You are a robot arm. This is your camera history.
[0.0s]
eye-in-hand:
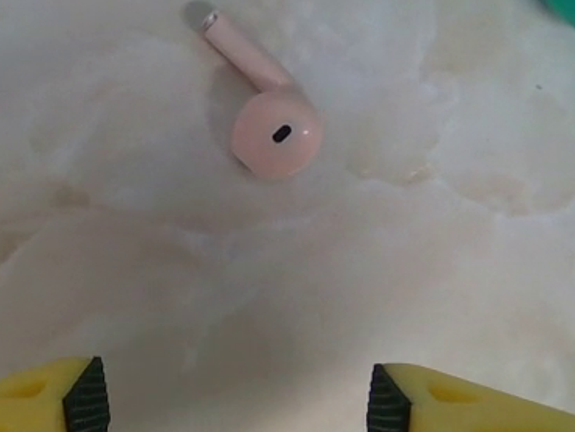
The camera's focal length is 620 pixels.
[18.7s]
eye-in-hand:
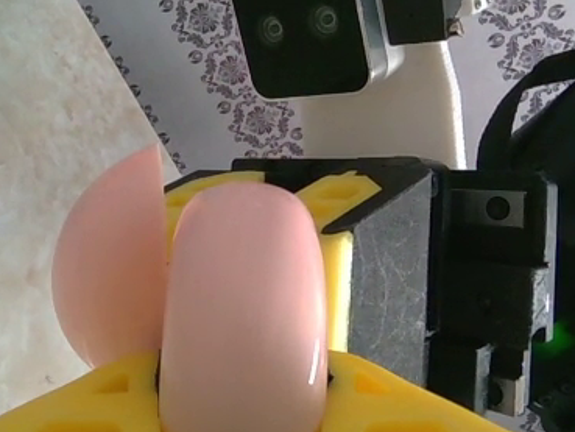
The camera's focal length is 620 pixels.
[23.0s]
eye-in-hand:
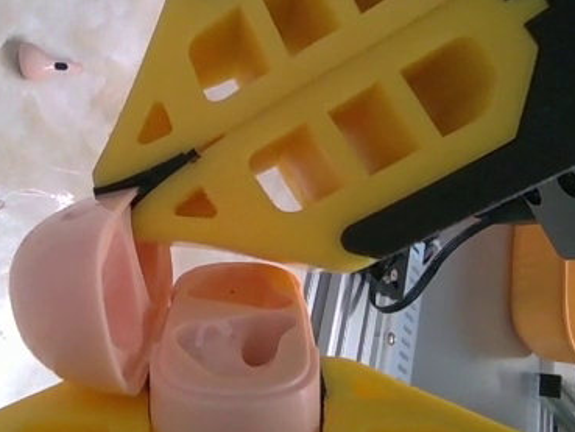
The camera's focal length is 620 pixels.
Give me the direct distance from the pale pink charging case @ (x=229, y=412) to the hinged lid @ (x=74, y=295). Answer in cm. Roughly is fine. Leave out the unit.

2

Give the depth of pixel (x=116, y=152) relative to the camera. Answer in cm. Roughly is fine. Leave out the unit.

9

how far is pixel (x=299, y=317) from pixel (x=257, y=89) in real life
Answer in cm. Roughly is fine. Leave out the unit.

3

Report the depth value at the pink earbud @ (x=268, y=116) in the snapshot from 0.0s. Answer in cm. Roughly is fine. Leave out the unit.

11

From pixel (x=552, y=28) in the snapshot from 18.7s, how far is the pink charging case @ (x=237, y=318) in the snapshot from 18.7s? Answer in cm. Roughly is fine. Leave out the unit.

59

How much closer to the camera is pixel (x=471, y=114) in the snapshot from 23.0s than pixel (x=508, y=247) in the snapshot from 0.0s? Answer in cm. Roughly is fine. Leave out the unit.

5

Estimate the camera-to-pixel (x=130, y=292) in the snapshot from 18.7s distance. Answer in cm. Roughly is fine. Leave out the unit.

10

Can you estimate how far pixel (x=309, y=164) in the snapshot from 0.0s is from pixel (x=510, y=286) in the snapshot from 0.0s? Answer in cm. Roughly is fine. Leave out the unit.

5

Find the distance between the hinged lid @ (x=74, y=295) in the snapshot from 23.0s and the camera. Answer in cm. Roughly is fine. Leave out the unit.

7

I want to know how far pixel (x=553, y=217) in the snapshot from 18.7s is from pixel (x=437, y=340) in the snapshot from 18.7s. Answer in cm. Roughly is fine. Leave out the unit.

4

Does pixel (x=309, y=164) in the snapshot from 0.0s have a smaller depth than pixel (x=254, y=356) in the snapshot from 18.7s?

no

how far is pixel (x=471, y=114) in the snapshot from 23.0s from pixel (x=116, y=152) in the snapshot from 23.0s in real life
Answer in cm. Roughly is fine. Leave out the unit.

5

